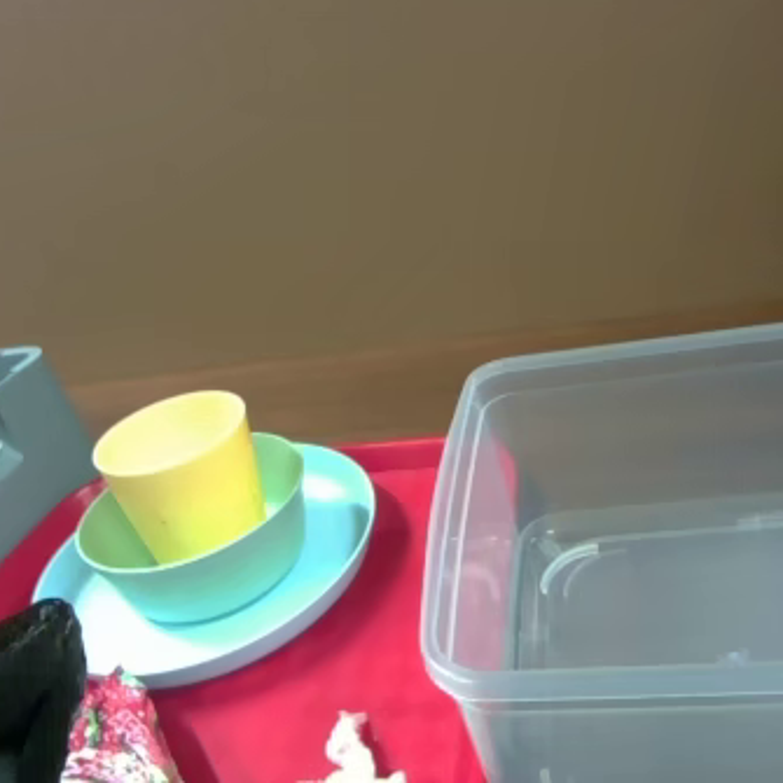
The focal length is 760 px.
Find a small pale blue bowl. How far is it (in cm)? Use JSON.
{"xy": [185, 592], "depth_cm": 35.2}
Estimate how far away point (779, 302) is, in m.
0.58
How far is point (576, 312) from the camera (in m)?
0.62
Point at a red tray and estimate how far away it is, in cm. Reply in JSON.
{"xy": [248, 723], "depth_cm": 31.6}
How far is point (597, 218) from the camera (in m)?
0.58
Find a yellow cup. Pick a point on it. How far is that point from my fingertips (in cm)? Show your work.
Where the fingertips would meet: pixel (444, 638), depth ≈ 9.5 cm
Yellow cup: pixel (176, 456), depth ≈ 35.4 cm
Forward = object depth − fingertip depth = 35.4 − 9.5 = 25.9 cm
Right of the fingertips ≈ -12.6 cm
Down from the fingertips ≈ 1.1 cm
Total distance = √(forward² + right² + down²) = √(25.9² + (-12.6)² + 1.1²) = 28.8 cm
